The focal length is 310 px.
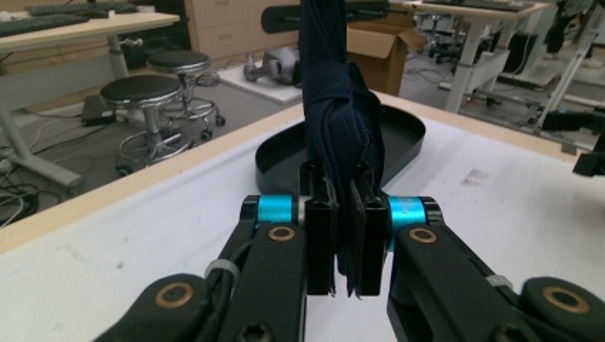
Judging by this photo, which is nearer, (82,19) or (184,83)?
(82,19)

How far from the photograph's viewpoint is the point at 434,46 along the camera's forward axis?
358.7 cm

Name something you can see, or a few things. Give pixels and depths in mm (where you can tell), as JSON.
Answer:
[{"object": "tray", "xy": [404, 131], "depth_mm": 510}, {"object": "dark navy bow tie", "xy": [341, 107]}]

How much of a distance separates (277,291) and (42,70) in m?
1.888

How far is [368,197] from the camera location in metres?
0.086

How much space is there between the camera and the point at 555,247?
315 mm

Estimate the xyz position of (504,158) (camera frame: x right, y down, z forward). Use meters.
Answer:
(0.301, -0.018, 0.458)

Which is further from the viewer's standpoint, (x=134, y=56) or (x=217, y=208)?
(x=134, y=56)

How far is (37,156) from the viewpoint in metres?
1.625

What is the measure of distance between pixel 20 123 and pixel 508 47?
3808 mm

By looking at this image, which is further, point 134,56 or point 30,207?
point 134,56

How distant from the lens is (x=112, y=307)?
246 mm

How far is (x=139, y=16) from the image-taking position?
57.03 inches

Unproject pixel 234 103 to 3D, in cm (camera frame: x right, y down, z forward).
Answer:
(-49.9, -49.9, 227.5)

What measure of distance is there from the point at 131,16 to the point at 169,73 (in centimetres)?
29.0

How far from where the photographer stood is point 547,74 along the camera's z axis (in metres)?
2.965

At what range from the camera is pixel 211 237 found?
1.021 ft

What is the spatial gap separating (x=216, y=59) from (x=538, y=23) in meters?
2.933
